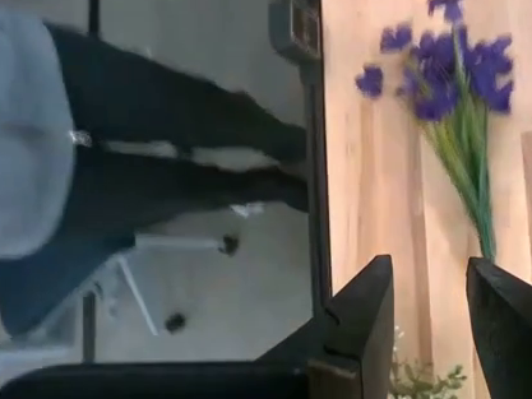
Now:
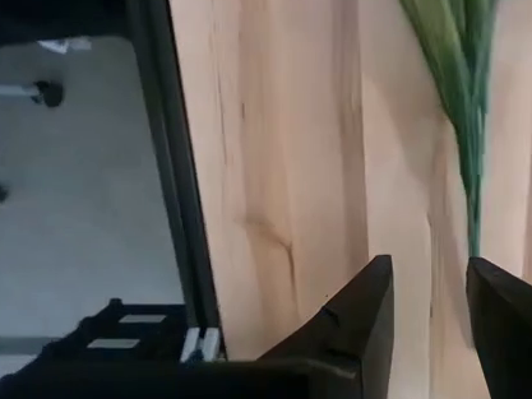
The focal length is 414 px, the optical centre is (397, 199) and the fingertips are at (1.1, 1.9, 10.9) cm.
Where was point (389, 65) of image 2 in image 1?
[438, 194]
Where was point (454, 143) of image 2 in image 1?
[476, 235]
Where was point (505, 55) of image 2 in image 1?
[505, 184]
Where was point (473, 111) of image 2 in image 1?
[481, 211]
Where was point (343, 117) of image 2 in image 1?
[413, 223]
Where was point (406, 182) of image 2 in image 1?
[451, 266]
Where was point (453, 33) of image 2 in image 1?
[462, 169]
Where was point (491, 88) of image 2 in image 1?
[496, 203]
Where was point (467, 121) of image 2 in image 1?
[478, 216]
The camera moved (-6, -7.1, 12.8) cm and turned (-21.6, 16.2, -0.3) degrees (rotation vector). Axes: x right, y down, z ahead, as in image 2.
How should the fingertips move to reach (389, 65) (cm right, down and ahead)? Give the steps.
Same point in image 1: (438, 194)
Lens distortion: small
Corrected for the turn = (438, 194) rotated by (21.6, -16.2, 0.3) degrees = (317, 27)
Shift in x = 317 - 389 = -72 px
Pixels from centre = 317 - 397 = -80 px
Depth = (focal length * move right - pixels from centre * move ahead) / shift = (414 * (-6) - (-80) * 12.8) / (-72) = (-2484 - (-1024)) / (-72) = -1460 / (-72) = 20.3 cm
Right of the camera = (x - centre x) * depth / focal length = (389 - 397) * 20.3 / 414 = -0.4 cm
Down from the camera = (y - centre y) * depth / focal length = (65 - 199) * 20.3 / 414 = -6.6 cm
Offset = (right, down, depth) - fingertips = (-0.4, -6.6, 20.3) - (1.1, 1.9, 10.9) = (-1.5, -8.5, 9.4) cm
Between the fingers? no
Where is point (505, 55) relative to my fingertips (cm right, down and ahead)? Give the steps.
Same point in image 1: (505, 184)
Lens distortion: small
Corrected for the turn = (505, 184) rotated by (21.6, -16.2, 0.3) degrees = (389, 20)
Shift in x = 389 - 505 = -116 px
Pixels from centre = 389 - 397 = -8 px
Depth = (focal length * move right - pixels from centre * move ahead) / shift = (414 * (-6) - (-8) * 12.8) / (-116) = (-2484 - (-102.4)) / (-116) = -2381.6 / (-116) = 20.5 cm
Right of the camera = (x - centre x) * depth / focal length = (505 - 397) * 20.5 / 414 = 5.3 cm
Down from the camera = (y - centre y) * depth / focal length = (55 - 199) * 20.5 / 414 = -7.1 cm
Offset = (right, down, depth) - fingertips = (5.3, -7.1, 20.5) - (1.1, 1.9, 10.9) = (4.2, -9.0, 9.6) cm
Between the fingers? no
